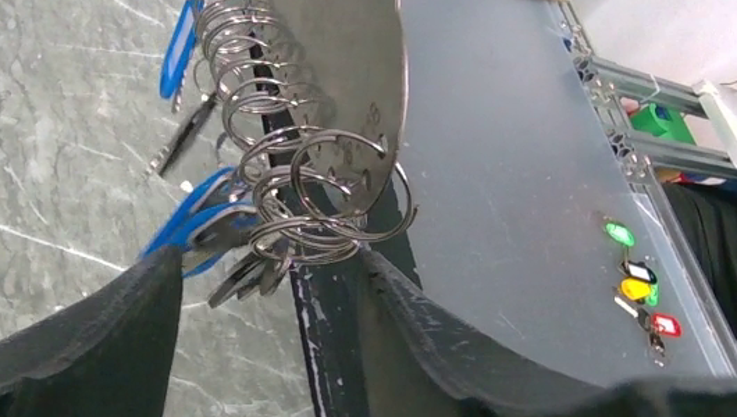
Prompt: I want the one farther from the camera, the spot at pixel (502, 216) or the spot at pixel (107, 41).
Response: spot at pixel (502, 216)

Prompt: Which of the two, the spot at pixel (673, 310) or the spot at pixel (433, 350), is further from the camera?
Response: spot at pixel (673, 310)

Prompt: Depth order question: does the spot at pixel (677, 250) come after the spot at pixel (277, 413) going away from the camera?
Response: yes

Prompt: What's the camera's distance to the spot at pixel (116, 27)? [inches] A rough figure will do.
Response: 18

